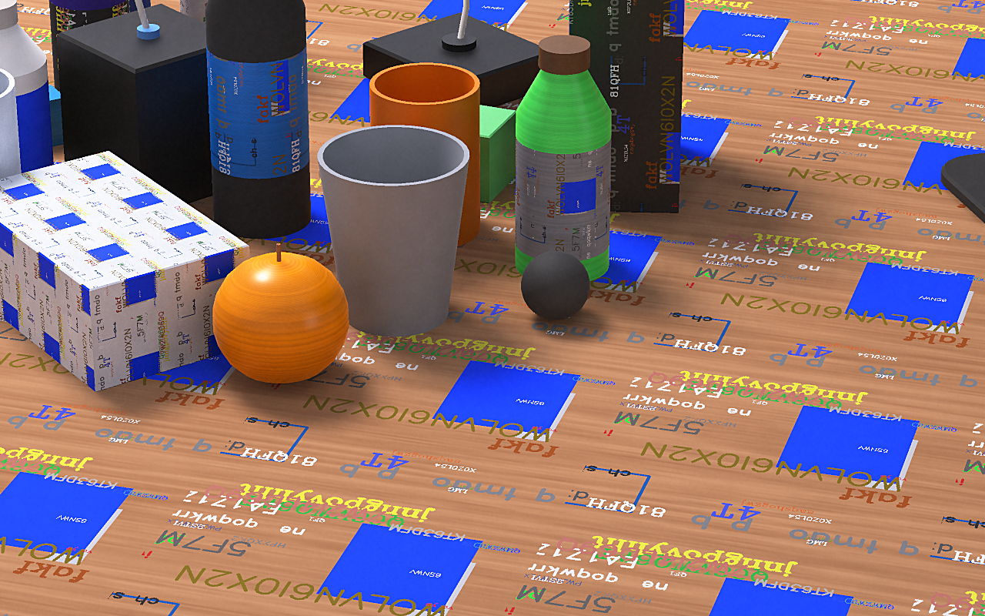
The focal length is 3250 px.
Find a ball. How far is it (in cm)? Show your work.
Location: (555, 285)
Edge pixels: (540, 255), (570, 316)
Size in pixels = √((570 − 540)² + (316 − 255)²) = 68 px
Physical size ≈ 3.9 cm
Depth = focal length × physical size ÷ size in pixels = 3250 × 3.9 ÷ 68 = 186.4 cm
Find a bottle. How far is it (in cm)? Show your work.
Location: (563, 160)
Edge pixels: (563, 35), (563, 251)
Size in pixels = 251 − 35 = 216 px
Physical size ≈ 12.7 cm
Depth = focal length × physical size ÷ size in pixels = 3250 × 12.7 ÷ 216 = 191.1 cm
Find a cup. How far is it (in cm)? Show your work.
Location: (395, 223)
Edge pixels: (393, 125), (393, 336)
Size in pixels = 336 − 125 = 211 px
Physical size ≈ 12.4 cm
Depth = focal length × physical size ÷ size in pixels = 3250 × 12.4 ÷ 211 = 191.0 cm
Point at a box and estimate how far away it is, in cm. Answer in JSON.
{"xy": [110, 269], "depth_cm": 179.5}
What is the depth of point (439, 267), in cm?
184.9
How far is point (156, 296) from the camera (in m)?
1.800
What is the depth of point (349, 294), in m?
1.860
